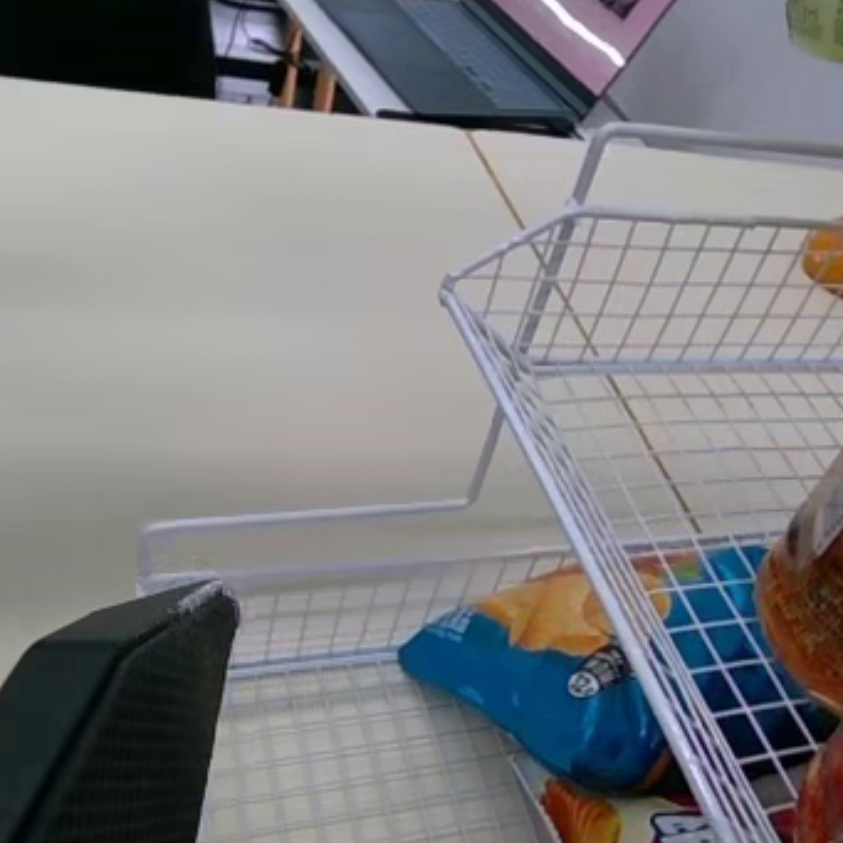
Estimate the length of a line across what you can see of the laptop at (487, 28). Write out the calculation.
Real size ≈ 35.8 cm
Endpoints: (342, 28), (653, 28)
Apparent size = 653 - 342 = 311 px
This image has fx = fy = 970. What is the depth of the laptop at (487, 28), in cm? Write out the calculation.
Distance = focal length × real size / apparent size = 970 × 35.8 / 311 = 111.7 cm
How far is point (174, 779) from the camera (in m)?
0.083
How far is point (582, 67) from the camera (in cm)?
111.7
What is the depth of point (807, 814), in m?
0.192
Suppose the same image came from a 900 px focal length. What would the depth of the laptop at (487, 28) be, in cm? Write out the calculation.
Distance = focal length × real size / apparent size = 900 × 35.8 / 311 = 103.6 cm
